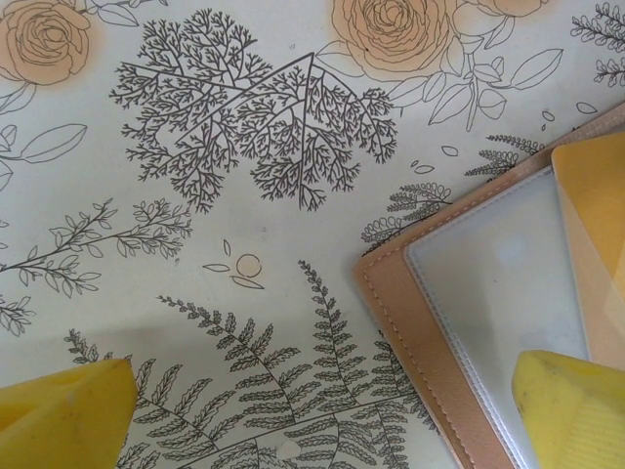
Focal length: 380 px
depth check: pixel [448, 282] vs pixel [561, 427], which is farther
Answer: Probably pixel [448, 282].
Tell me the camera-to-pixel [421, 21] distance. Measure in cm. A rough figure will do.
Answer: The camera is 12 centimetres from pixel [421, 21].
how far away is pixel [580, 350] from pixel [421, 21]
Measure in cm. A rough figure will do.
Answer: Roughly 12 centimetres.
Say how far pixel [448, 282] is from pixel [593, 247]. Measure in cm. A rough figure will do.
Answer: I'd say 4 centimetres.
